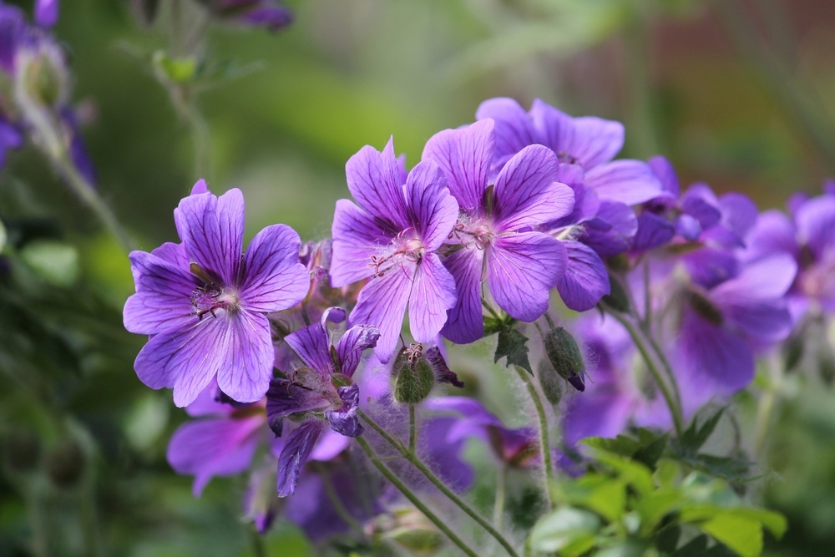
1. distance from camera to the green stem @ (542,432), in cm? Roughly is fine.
27 centimetres
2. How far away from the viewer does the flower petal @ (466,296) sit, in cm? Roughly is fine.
25 centimetres
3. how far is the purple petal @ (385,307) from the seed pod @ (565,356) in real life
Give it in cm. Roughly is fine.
4 centimetres
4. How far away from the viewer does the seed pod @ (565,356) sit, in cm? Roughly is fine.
26 centimetres
